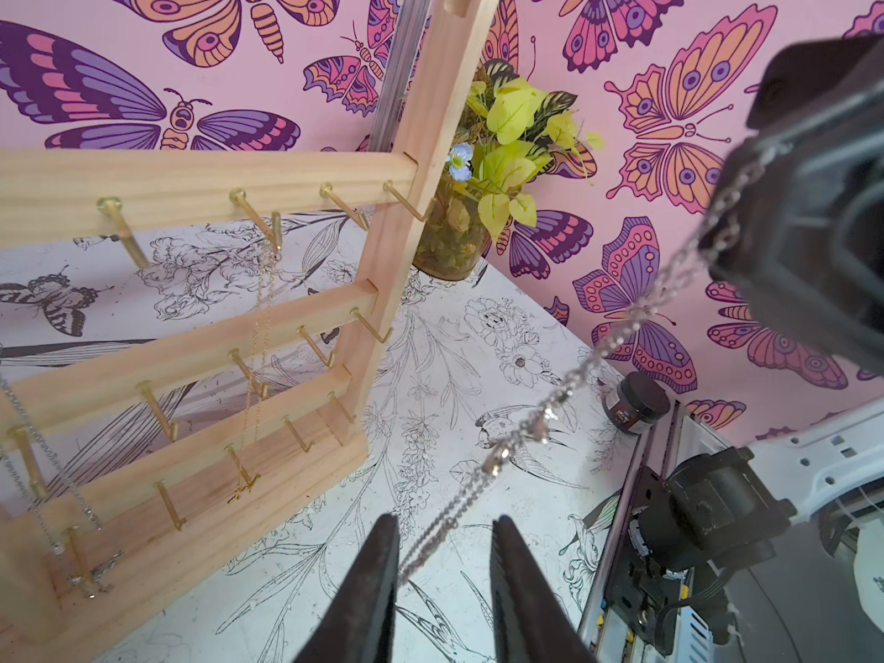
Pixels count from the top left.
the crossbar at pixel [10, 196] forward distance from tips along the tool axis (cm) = 4.7
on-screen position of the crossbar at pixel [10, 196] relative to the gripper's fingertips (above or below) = above
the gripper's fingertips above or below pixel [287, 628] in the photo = above
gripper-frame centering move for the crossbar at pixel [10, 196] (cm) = left by 12.4 and up by 7.1
